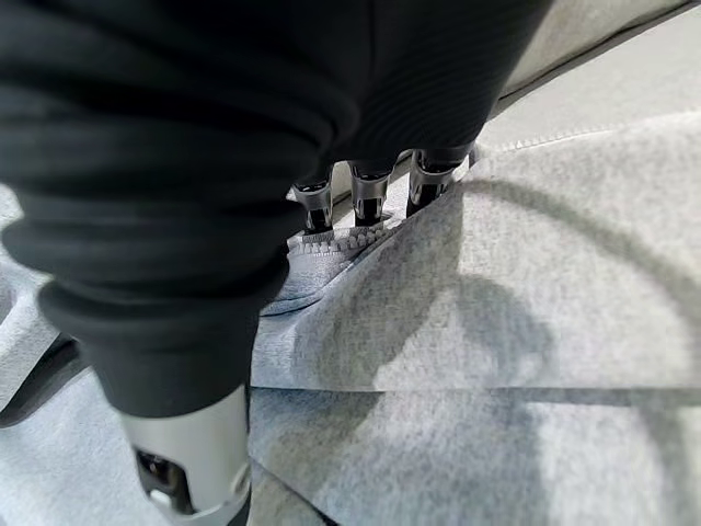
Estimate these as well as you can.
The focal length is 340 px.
Query: Has the surface at column 222, row 297 got more than 13 centimetres of space between it and the camera? Write 1 for yes and 0 for no.
Result: 0
Query: Tell me how far into the scene the surface at column 185, row 410 sits, measured from the camera.
Result: Roughly 6.3 centimetres.
Query: Would you say the surface at column 161, row 151 or the surface at column 540, row 486 is farther from the camera?
Result: The surface at column 540, row 486 sits farther back.
Query: How far off is the surface at column 661, row 416 from whoever took this picture?
Result: Somewhere near 7.4 centimetres.
Query: How much distance separates the camera from the surface at column 698, row 396?
Result: About 7.4 centimetres.
Query: How far does the surface at column 287, row 139 lie from the point of view of this shot?
Result: Close to 5.5 centimetres.
Query: how far the surface at column 185, row 410 from the surface at column 287, row 139
Result: My estimate is 5.0 centimetres.
